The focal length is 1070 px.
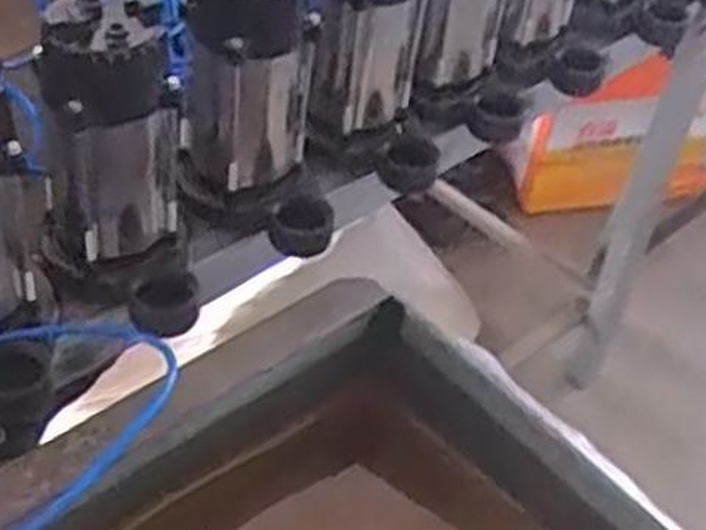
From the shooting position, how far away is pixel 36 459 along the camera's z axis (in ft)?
2.37

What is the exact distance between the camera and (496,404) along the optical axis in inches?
35.43

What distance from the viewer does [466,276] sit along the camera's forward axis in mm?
2129

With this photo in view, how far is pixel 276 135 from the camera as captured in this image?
90.3cm

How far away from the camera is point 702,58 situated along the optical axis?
1408mm

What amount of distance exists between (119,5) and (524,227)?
1.46 meters

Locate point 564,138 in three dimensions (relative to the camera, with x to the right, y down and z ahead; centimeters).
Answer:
(39.0, -23.4, 200.6)

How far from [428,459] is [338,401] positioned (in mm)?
93

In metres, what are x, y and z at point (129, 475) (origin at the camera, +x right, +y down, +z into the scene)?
(-0.164, 0.154, 0.780)

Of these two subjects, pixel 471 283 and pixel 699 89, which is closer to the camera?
pixel 699 89

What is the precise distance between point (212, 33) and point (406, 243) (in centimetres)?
89.3

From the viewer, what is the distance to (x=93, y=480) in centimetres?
71.0

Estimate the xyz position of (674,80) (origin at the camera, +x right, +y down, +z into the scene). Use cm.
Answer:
(41.9, -24.1, 142.8)

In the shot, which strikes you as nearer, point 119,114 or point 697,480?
point 119,114

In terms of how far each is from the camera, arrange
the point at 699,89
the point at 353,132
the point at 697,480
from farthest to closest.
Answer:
1. the point at 697,480
2. the point at 699,89
3. the point at 353,132

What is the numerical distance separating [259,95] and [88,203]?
16.3cm

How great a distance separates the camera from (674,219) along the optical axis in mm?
1860

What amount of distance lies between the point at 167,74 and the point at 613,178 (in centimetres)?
146.5

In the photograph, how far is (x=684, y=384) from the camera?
5.831ft

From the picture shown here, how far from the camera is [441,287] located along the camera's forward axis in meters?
1.72

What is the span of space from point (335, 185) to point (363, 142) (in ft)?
0.18

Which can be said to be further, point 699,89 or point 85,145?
point 699,89

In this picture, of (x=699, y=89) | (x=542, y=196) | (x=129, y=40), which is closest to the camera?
(x=129, y=40)
